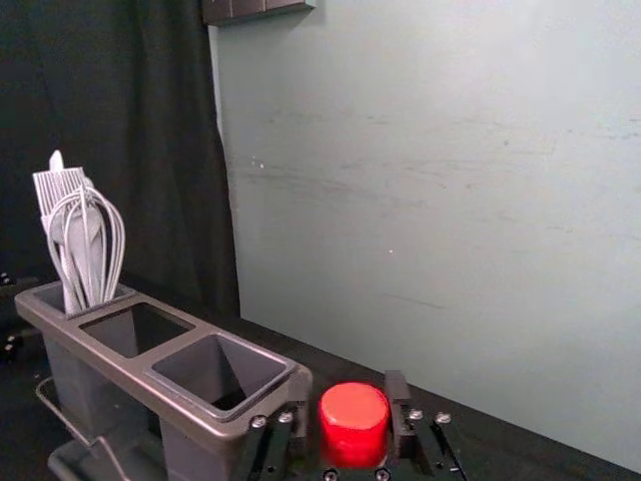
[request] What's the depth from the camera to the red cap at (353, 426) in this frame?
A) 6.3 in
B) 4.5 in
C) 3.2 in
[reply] A
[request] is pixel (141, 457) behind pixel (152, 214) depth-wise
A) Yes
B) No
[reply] B
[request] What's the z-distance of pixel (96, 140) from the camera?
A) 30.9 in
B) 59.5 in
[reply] A
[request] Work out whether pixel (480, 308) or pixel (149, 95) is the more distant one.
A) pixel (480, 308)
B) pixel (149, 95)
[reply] B
